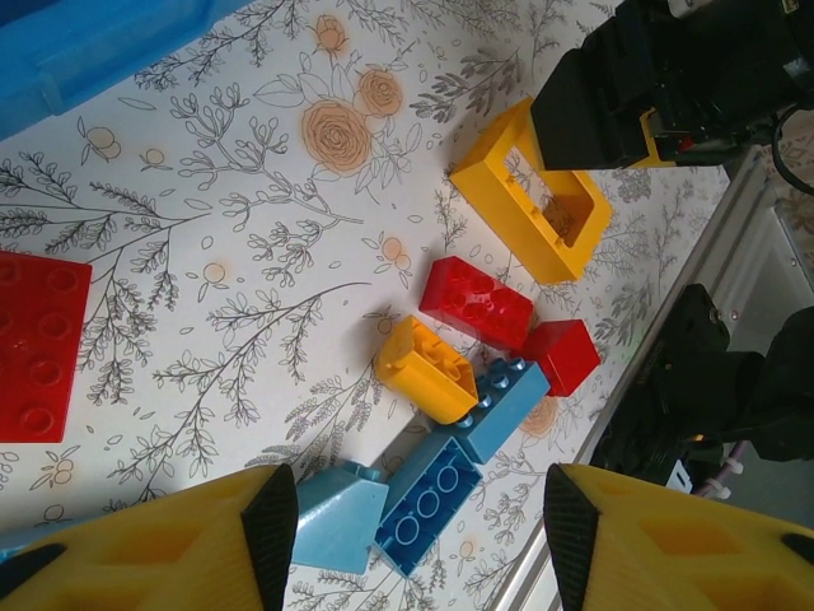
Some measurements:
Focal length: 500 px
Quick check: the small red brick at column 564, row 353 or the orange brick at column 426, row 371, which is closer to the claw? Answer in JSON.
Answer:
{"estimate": "orange brick"}
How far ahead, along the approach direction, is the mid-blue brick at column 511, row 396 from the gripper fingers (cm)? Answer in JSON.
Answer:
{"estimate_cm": 14.9}
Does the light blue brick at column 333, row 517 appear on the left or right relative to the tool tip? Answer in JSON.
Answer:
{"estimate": "left"}
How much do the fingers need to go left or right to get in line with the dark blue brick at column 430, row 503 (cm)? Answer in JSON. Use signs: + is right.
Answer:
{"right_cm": 0.7}
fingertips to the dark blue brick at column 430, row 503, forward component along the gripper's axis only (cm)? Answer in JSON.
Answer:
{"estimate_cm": 10.9}
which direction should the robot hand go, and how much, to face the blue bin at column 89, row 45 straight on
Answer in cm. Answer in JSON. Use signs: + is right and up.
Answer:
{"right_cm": -10.4, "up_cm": 7.8}
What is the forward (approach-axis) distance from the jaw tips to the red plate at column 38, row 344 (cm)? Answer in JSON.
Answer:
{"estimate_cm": 7.5}
